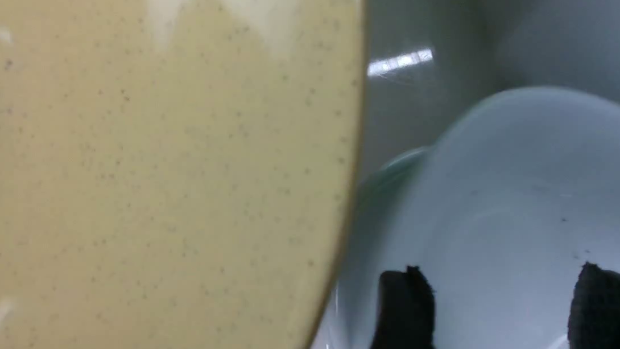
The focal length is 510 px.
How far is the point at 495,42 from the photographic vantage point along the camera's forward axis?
27.1 cm

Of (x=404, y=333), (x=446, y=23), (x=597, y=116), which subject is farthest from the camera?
(x=446, y=23)

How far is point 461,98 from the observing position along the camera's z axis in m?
0.27

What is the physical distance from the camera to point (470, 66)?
0.890 ft

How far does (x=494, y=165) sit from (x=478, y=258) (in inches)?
1.54

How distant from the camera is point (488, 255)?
207 mm

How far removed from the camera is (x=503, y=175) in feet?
0.65

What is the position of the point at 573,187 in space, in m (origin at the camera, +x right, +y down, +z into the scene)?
(0.103, 0.005, 0.201)

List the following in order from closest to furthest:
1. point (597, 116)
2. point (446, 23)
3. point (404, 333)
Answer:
point (404, 333)
point (597, 116)
point (446, 23)

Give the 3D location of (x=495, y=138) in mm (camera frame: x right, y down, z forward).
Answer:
(70, -14, 195)

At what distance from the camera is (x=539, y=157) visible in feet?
0.65

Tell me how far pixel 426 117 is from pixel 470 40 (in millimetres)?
46

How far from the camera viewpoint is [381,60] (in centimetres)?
27.1

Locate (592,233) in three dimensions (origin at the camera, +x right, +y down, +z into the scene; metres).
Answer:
(0.112, 0.023, 0.206)

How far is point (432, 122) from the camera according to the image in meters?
0.27

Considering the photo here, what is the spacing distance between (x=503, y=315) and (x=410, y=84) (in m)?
0.12

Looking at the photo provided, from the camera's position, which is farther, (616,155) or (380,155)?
(380,155)

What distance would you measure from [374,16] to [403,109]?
0.05 m

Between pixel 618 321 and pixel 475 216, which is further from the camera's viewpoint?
pixel 475 216

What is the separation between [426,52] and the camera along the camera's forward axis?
0.889 feet

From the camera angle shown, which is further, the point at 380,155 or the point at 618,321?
the point at 380,155

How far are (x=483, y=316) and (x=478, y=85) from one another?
12.3 cm

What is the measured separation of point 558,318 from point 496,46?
13.9 centimetres
